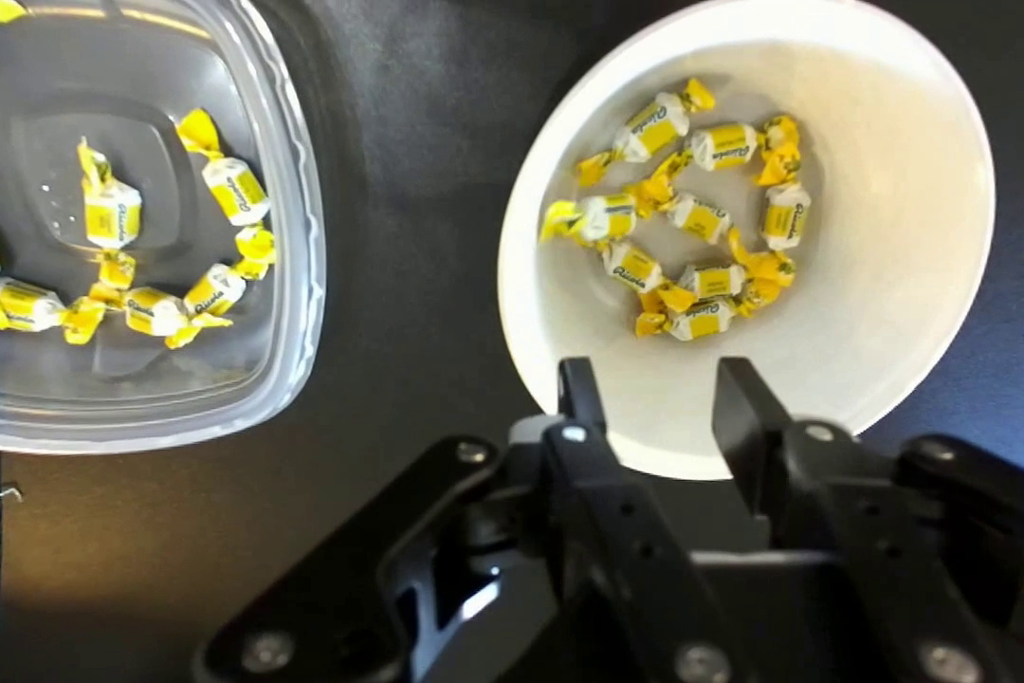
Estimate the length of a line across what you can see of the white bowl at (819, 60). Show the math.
Real size ≈ 15.7 cm
Edge pixels: (501, 239), (990, 239)
Size in the image = 990 - 501 = 489 px
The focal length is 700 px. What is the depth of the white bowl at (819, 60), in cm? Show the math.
Depth = focal length × real size / size in the image = 700 × 15.7 / 489 = 22.5 cm
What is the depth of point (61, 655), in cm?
37.1
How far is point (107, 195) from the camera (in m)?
0.26
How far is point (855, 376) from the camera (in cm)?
25.9
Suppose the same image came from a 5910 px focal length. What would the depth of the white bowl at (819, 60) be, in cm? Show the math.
Depth = focal length × real size / size in the image = 5910 × 15.7 / 489 = 189.7 cm
